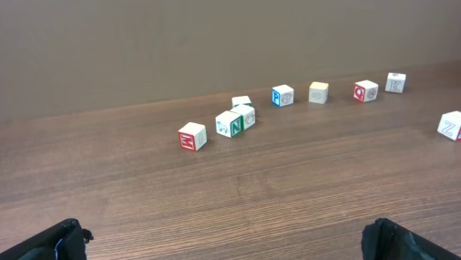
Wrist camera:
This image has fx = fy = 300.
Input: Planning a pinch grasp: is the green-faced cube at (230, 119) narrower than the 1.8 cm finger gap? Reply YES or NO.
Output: NO
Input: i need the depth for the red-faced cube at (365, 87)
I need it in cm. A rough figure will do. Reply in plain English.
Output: Roughly 53 cm.
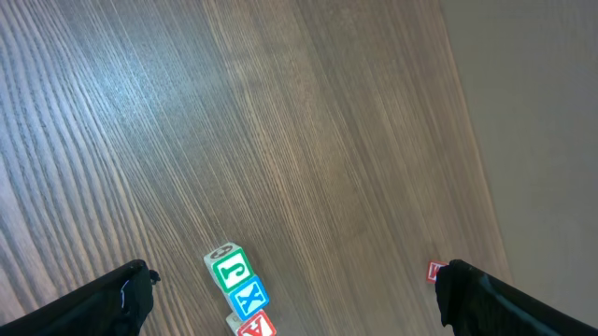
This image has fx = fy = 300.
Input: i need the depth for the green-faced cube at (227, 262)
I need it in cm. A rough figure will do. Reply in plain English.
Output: Roughly 26 cm.
